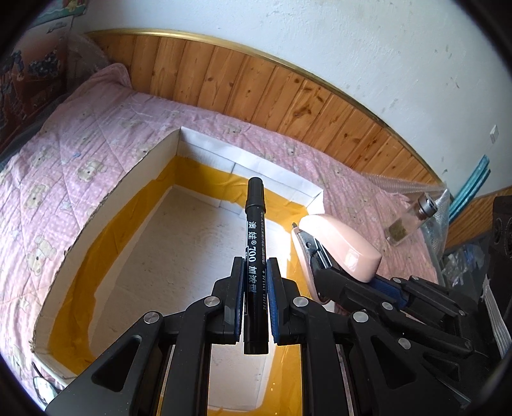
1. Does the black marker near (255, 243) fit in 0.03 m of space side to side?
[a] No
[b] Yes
[b]
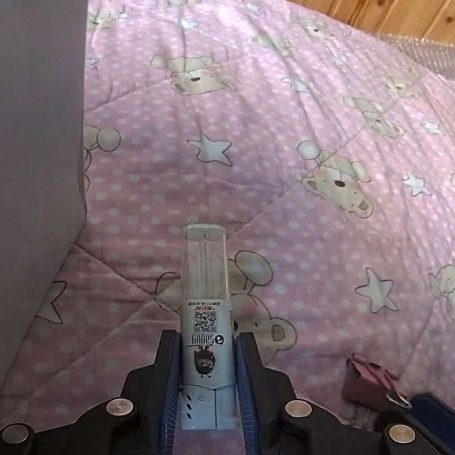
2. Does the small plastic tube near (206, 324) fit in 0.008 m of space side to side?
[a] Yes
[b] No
[b]
